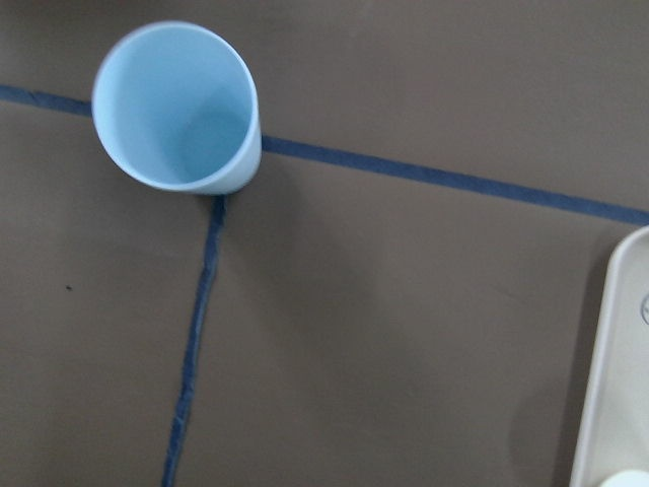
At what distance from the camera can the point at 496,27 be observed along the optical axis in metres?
0.307

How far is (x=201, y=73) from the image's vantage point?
0.258m

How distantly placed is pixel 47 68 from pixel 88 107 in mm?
37

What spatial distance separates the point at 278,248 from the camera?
30.1 cm

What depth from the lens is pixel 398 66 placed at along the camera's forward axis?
0.306 meters

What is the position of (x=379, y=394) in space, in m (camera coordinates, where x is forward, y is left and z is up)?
(0.299, -0.035, -0.094)

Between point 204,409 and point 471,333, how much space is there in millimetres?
175

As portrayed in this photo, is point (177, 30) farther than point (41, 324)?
No

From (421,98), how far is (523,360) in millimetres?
180

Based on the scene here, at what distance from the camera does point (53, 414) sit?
0.973 feet

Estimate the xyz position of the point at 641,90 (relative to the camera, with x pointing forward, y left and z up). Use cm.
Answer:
(30.7, -20.7, 10.2)

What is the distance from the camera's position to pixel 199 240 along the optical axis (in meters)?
0.301

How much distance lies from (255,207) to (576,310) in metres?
0.216

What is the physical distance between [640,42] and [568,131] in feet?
0.255

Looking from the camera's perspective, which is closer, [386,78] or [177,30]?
[177,30]

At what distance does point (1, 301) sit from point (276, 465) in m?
0.203

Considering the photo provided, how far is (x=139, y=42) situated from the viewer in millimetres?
224

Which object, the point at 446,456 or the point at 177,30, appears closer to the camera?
the point at 177,30

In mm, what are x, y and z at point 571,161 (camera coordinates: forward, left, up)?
(305, -159, 55)

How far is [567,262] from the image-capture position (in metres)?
0.302

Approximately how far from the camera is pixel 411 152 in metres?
0.304
